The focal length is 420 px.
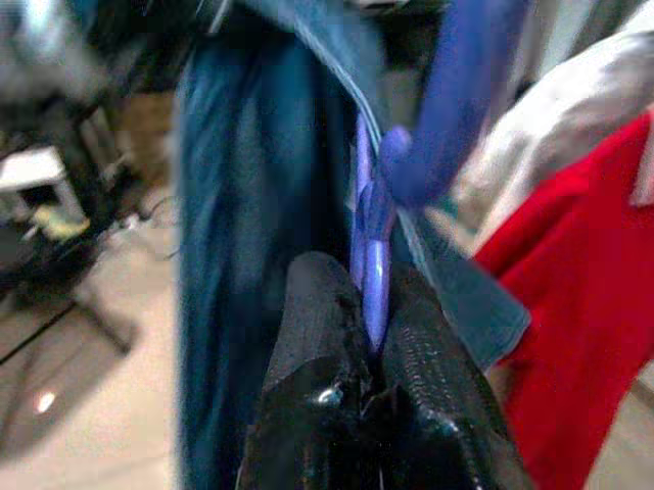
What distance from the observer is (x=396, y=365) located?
0.062 m

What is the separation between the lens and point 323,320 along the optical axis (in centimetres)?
6.7

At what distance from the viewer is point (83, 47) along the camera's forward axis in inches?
6.96

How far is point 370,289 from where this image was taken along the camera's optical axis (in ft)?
0.237

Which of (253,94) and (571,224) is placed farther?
(571,224)

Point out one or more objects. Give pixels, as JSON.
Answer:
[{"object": "purple plastic hanger", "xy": [372, 255]}]

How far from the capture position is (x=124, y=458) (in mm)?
860

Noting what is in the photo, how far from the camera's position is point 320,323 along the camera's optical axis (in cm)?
6.7

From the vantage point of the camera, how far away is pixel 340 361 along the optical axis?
0.198ft

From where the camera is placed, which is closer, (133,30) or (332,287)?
(332,287)

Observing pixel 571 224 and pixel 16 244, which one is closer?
pixel 571 224

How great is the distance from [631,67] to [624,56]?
1.2 cm

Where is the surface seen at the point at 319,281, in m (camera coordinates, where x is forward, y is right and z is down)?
(0.077, -0.001, 0.008)

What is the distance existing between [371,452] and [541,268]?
0.359 metres

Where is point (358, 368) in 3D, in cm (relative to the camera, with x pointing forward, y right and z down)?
(6.1, 0.5, 1.9)

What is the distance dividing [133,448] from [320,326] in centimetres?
100.5

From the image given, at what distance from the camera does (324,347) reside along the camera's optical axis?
0.062 m

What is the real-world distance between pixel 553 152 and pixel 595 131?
1.72 inches
